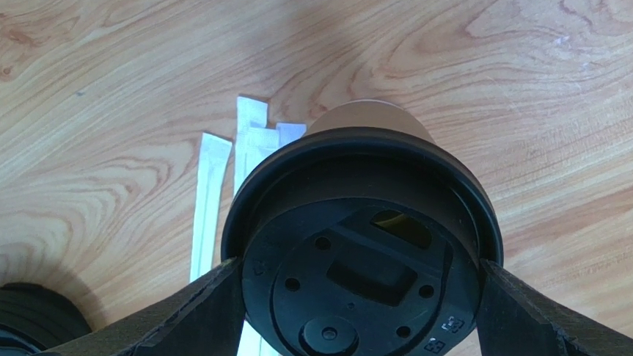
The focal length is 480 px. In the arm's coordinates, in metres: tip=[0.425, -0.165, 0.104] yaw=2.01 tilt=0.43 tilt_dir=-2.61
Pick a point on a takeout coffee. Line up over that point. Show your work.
Takeout coffee: at (362, 273)
Where the gripper would land: (360, 271)
Offset right in the image ≈ 0.001 m
Offset up in the image ≈ 0.002 m
Image right, in the arm's axes = (cos(yaw), sin(yaw)) = (cos(2.01), sin(2.01)) = (-0.425, 0.905)
Image up, in the arm's axes = (-sin(yaw), cos(yaw)) = (-0.905, -0.425)
Move = offset right × image right + offset up × image up = 0.001 × (-0.425, 0.905) + 0.002 × (-0.905, -0.425) = (-0.002, 0.000) m
Target = tip + move = (0.425, -0.165) + (-0.002, 0.000) = (0.423, -0.165) m
Distance to move = √((-0.002)² + 0.000²) = 0.002 m
Lined up already (within 0.02 m)? 0.002 < 0.02, so yes
